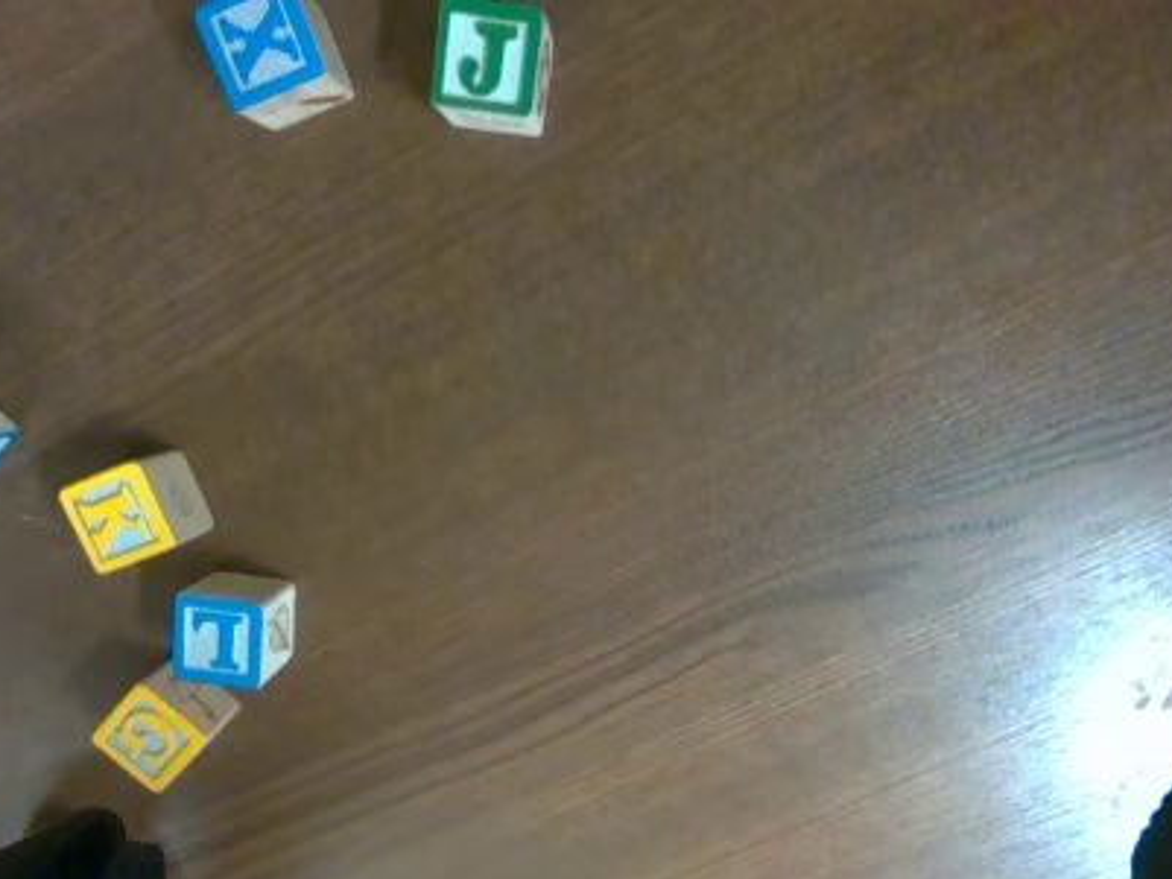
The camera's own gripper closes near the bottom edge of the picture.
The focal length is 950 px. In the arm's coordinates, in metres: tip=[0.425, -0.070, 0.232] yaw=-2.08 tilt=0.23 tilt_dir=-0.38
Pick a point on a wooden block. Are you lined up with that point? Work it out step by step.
Wooden block: pixel (135, 509)
Spot straight below the gripper: (623, 489)
Offset right in the image ≈ -0.158 m
Offset up in the image ≈ -0.005 m
Image right, in the arm's axes = (cos(yaw), sin(yaw)) = (cos(-2.08), sin(-2.08)) = (-0.487, -0.873)
Image up, in the arm's axes = (-sin(yaw), cos(yaw)) = (0.873, -0.487)
Move = offset right × image right + offset up × image up = -0.158 × (-0.487, -0.873) + (-0.005) × (0.873, -0.487) = (0.073, 0.140) m
New position = tip + move = (0.425, -0.070) + (0.073, 0.140) = (0.498, 0.070) m
Distance to move = √(0.073² + 0.140²) = 0.158 m
Lined up (within 0.02 m)? 0.158 ≥ 0.02, so no
